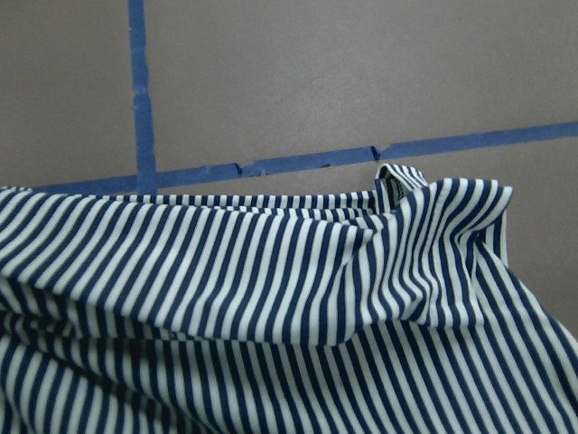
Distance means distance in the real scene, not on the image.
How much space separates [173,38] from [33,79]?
8.5cm

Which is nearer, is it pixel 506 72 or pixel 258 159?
pixel 258 159

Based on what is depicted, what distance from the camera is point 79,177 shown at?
22.0cm

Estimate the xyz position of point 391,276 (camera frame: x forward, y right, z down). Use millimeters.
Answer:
(182, 44, 26)

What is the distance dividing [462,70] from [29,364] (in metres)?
0.289

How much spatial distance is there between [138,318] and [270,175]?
0.101 m

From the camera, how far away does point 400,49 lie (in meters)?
0.276

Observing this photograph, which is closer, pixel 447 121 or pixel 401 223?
pixel 401 223

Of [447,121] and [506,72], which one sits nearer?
[447,121]

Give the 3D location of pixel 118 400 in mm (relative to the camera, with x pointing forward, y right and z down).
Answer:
(172, -71, 76)

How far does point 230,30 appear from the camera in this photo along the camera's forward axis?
27.1cm

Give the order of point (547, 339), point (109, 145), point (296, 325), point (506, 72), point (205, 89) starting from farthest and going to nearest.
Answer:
point (506, 72) → point (205, 89) → point (109, 145) → point (547, 339) → point (296, 325)

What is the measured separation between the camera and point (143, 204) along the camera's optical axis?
0.202m

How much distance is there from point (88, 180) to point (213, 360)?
0.117m

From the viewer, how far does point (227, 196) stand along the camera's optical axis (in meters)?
0.220

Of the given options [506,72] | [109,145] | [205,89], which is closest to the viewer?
[109,145]

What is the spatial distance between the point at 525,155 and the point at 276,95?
15.2cm

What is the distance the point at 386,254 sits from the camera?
0.585ft

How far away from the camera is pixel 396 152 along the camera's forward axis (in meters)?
0.241

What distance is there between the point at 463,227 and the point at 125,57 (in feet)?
0.714

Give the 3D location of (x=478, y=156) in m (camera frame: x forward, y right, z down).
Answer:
(0.244, 0.110, -0.034)

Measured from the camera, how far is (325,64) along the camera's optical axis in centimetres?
26.5

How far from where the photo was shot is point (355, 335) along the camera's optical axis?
0.615 feet
